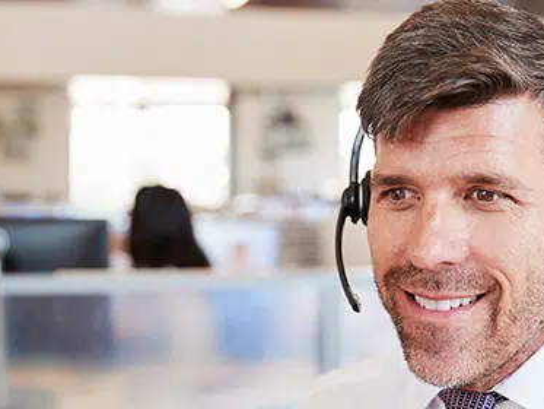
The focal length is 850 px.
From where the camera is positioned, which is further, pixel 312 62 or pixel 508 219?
pixel 312 62

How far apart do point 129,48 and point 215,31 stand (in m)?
0.97

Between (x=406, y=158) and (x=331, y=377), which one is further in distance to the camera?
(x=331, y=377)

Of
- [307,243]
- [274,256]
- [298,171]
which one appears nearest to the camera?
[274,256]

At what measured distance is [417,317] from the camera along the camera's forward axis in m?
0.85

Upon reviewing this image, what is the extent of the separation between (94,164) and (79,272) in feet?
35.1

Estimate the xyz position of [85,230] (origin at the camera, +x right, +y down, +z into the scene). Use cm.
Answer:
(-59, 8, 276)

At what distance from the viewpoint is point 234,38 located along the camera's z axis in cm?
971

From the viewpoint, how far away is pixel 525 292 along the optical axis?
2.69ft

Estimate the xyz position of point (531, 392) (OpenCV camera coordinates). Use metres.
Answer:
(0.28, 0.20, 0.88)

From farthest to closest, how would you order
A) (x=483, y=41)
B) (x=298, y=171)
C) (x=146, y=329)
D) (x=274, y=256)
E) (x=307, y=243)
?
(x=298, y=171), (x=307, y=243), (x=274, y=256), (x=146, y=329), (x=483, y=41)

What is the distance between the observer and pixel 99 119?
12.9 metres

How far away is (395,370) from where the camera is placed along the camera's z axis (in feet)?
3.59

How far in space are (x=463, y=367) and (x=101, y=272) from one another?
1.71m

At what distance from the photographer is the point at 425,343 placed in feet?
2.77

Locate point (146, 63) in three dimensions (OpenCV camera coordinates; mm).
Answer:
(-1364, -1537, 9371)

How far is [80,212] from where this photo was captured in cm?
884

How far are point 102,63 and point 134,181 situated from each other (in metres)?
4.13

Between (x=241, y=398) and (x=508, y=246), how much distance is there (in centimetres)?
156

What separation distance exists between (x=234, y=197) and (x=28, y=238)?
10.2 meters

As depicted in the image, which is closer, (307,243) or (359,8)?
(359,8)

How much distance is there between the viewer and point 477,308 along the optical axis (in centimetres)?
82

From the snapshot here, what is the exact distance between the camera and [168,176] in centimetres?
1320
